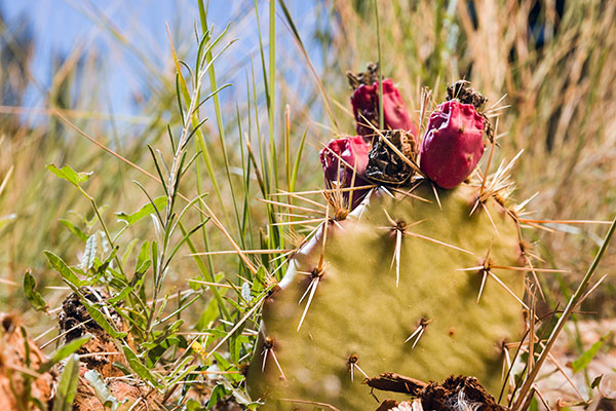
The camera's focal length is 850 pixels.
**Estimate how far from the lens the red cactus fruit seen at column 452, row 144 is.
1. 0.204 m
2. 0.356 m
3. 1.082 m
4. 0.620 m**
2. 0.356 m

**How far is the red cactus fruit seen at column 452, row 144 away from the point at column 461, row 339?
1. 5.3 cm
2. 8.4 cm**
2. 8.4 cm

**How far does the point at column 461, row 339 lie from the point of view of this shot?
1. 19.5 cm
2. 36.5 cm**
2. 36.5 cm

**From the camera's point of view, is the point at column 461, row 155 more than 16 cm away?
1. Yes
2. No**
1. Yes

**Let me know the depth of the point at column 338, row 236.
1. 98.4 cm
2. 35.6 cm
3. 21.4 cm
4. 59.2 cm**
2. 35.6 cm

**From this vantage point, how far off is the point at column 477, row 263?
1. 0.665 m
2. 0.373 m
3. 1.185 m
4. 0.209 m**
2. 0.373 m

